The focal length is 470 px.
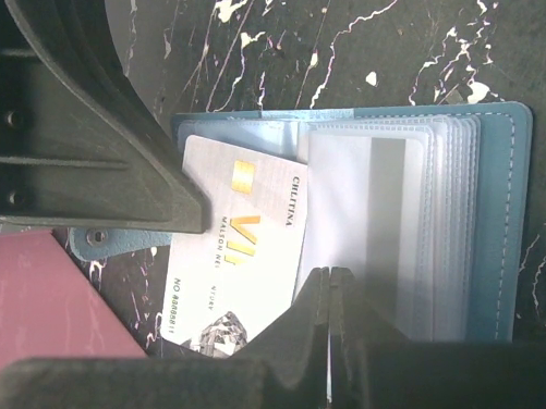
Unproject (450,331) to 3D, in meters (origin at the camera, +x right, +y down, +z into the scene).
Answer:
(0.052, 0.037, 0.132)

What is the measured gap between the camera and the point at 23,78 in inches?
7.12

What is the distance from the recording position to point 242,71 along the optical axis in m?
0.199

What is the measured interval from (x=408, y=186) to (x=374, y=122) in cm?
2.4

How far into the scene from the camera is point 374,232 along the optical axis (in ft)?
0.475

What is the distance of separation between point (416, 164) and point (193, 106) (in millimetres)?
125

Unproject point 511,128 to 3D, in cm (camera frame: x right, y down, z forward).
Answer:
(6.2, -2.0, 11.6)

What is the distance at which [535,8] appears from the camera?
11.3cm

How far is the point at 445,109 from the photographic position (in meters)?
0.133

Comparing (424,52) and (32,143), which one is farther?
(32,143)

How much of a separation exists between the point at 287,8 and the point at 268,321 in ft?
0.384

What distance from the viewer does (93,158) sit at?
0.602ft

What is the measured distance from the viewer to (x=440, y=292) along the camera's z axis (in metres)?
0.133

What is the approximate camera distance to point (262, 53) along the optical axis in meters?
0.189

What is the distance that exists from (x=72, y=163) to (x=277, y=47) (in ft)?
0.284

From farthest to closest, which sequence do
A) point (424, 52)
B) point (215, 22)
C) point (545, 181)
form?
1. point (215, 22)
2. point (424, 52)
3. point (545, 181)

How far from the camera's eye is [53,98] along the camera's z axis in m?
0.181

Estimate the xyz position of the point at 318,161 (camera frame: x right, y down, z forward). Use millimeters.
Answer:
(16, -14, 160)

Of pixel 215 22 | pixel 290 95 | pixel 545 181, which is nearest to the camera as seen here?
pixel 545 181

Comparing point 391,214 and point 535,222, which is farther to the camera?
point 391,214

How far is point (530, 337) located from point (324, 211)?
74 mm

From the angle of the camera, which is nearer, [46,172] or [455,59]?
[455,59]

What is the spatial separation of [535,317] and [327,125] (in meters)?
0.087
